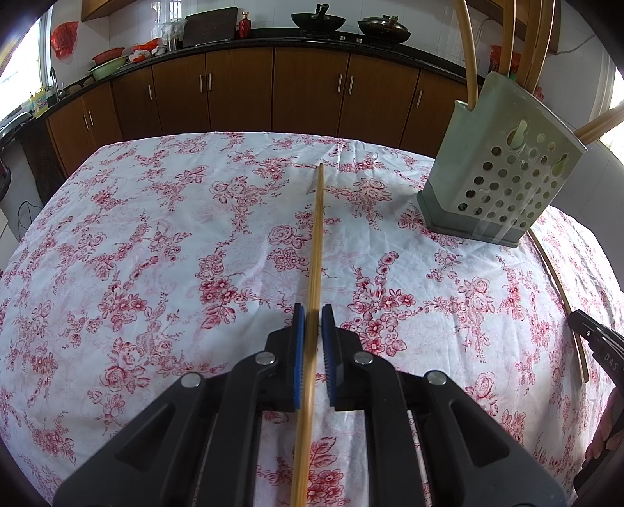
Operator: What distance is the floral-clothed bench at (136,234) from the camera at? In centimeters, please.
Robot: 15.1
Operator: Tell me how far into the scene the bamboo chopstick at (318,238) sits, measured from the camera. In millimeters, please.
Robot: 160
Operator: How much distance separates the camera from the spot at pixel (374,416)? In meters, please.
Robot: 0.051
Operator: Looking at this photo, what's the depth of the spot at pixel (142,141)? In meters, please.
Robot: 0.256
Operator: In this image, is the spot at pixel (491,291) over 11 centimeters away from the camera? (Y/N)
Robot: Y.
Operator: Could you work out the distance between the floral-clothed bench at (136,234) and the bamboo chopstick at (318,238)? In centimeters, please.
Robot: 14.2
